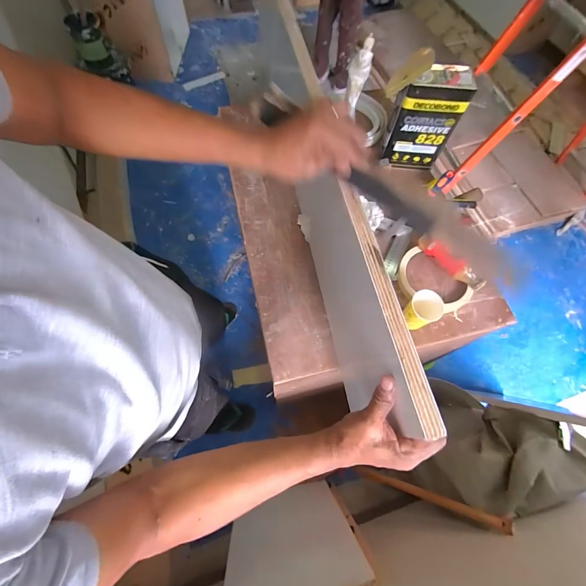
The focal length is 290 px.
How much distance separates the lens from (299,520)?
0.889m

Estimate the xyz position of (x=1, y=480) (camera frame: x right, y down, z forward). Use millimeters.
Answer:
(-161, 103, 161)

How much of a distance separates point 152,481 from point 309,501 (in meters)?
0.831

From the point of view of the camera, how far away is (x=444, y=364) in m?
1.478

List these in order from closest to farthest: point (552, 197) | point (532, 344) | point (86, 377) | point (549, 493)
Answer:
point (86, 377), point (549, 493), point (532, 344), point (552, 197)

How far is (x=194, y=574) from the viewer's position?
1005 millimetres

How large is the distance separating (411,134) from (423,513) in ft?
3.985

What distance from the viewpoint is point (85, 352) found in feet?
0.775

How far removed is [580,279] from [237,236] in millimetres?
1967

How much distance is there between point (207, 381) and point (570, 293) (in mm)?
1994

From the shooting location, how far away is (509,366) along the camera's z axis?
142.3 centimetres

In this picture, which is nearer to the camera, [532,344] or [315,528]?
[315,528]

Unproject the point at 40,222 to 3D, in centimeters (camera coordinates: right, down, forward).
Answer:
(-18.6, -5.2, 21.5)

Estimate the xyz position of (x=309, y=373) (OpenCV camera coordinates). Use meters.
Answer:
(0.036, 0.177, 0.641)

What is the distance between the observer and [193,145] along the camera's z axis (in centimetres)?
35.9

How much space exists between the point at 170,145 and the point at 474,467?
41.39 inches

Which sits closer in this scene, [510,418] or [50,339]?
[50,339]

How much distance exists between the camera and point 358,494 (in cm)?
118.2

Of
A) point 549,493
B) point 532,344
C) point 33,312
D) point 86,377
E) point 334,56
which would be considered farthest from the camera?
point 334,56

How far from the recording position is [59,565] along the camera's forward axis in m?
0.210

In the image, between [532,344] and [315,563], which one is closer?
[315,563]

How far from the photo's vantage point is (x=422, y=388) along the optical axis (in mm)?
289

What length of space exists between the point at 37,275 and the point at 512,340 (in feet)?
6.022
